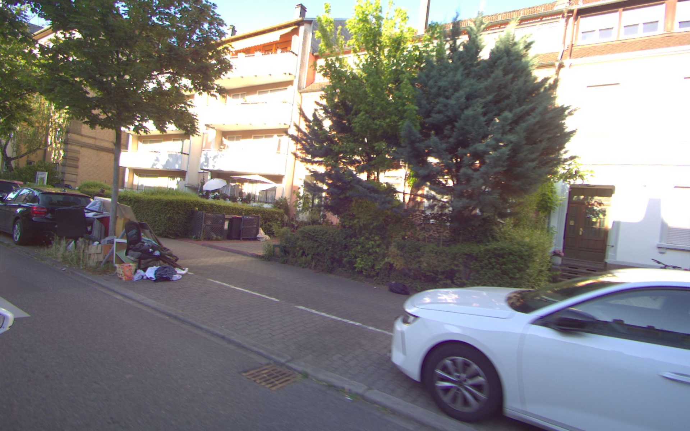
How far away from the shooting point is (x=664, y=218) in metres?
11.7

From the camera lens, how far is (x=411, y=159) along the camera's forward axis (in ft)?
24.3

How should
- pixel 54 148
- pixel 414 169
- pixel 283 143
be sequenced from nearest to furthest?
pixel 414 169, pixel 283 143, pixel 54 148

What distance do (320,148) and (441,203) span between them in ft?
11.3

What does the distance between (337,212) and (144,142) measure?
2599 centimetres

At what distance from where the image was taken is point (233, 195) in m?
23.2

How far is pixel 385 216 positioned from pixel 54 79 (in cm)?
760

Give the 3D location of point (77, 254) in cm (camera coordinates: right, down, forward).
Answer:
(-563, 59, 741)

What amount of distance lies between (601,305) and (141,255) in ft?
23.6

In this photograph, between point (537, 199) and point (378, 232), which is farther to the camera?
point (537, 199)

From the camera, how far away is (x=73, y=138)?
30.2 meters

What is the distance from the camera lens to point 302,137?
33.3 ft

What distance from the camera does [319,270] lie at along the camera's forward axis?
9906 mm

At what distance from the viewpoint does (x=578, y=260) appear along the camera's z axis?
1341 centimetres

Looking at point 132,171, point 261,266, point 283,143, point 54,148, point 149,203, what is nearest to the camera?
point 261,266

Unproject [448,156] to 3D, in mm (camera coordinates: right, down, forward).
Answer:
(2129, -1390, 7393)

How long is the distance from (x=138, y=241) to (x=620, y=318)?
26.0 feet

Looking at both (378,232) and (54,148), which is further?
(54,148)

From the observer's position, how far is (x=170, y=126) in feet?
30.0

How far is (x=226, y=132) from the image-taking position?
936 inches

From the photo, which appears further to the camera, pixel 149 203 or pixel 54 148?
pixel 54 148

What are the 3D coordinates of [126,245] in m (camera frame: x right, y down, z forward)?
(-4.60, 0.40, 7.40)

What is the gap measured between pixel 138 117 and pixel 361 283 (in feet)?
20.3
